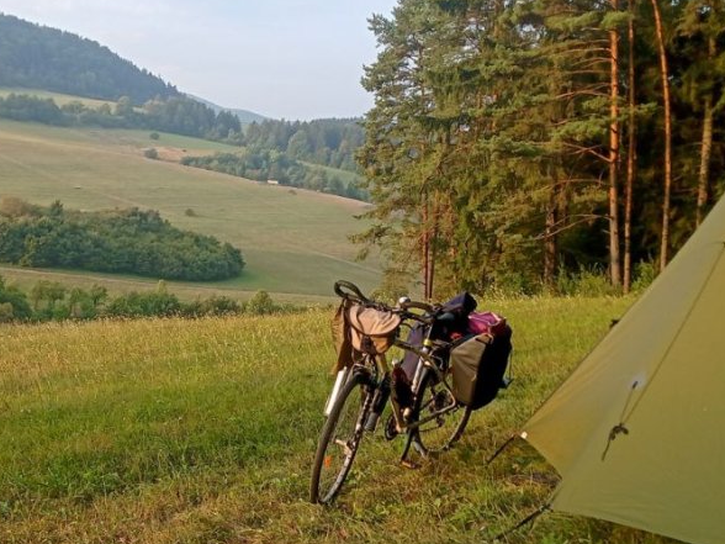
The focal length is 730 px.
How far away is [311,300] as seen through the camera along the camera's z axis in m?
43.2

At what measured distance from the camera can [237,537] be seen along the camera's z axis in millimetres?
3819

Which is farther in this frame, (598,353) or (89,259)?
(89,259)

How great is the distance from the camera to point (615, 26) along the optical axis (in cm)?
1839

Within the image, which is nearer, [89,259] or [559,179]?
[559,179]

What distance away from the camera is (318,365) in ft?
27.3

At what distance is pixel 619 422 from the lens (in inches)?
157

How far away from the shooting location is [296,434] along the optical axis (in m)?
5.65

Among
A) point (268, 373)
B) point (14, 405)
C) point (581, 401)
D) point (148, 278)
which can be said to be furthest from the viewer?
point (148, 278)

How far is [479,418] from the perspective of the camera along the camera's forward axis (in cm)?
604

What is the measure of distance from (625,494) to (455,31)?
23.9 metres

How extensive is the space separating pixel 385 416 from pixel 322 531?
1631 millimetres

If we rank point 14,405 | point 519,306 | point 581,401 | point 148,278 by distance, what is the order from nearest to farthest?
point 581,401, point 14,405, point 519,306, point 148,278

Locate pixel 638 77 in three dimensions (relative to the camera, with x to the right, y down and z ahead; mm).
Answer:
(6838, -4931, 20181)

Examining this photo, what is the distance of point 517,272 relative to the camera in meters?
23.9

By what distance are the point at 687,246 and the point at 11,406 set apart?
578 cm

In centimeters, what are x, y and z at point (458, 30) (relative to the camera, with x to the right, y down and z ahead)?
(305, -812, 2574)

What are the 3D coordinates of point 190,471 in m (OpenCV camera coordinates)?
(-1.16, 1.35, 4.77)

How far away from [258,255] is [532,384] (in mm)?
53131

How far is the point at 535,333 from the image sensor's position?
10.2m

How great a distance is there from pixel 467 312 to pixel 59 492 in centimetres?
286

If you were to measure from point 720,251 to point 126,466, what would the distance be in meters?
3.87
